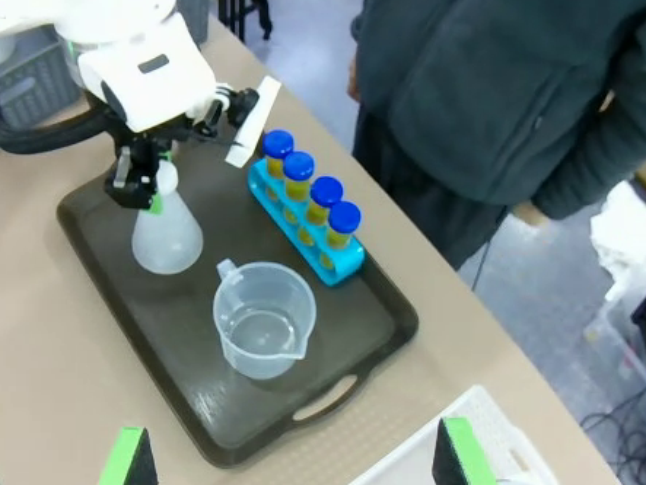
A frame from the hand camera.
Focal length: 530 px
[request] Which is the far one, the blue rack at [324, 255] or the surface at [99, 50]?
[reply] The blue rack at [324, 255] is deeper.
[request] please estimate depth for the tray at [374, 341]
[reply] Roughly 23.7 in.
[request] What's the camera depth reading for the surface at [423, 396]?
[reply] Roughly 22.9 in from the viewpoint.
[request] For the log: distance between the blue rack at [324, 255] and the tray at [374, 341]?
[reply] Just about 4.5 in.
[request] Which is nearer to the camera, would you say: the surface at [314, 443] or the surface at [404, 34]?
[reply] The surface at [314, 443] is the nearer one.
